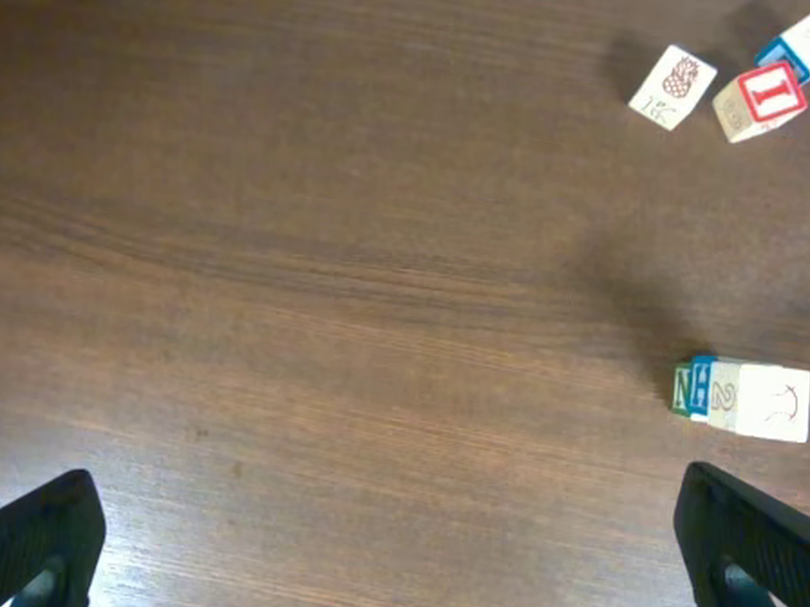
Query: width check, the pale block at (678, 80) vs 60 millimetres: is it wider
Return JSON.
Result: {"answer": false}
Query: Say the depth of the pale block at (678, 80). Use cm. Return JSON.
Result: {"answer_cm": 33}
